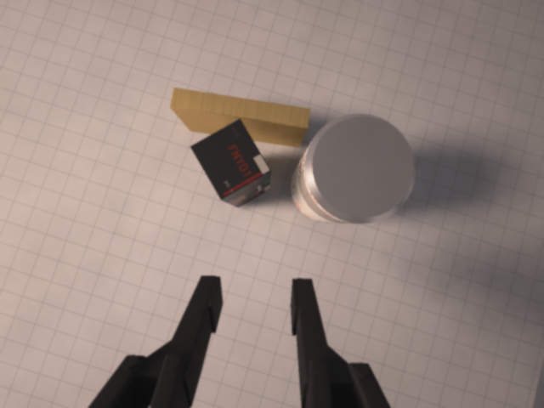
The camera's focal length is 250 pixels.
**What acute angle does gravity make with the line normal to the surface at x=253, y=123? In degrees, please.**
89

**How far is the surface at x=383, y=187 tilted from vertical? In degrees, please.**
90

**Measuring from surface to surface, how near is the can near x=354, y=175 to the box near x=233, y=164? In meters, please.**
0.022

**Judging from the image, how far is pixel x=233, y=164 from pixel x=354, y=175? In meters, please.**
0.080

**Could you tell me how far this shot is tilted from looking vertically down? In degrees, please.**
4

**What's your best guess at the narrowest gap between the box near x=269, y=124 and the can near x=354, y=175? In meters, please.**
0.015

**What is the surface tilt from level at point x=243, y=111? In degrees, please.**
0

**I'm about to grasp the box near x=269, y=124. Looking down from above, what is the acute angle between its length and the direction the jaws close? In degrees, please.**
7

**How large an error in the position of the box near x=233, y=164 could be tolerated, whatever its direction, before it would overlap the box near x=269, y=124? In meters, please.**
0.018

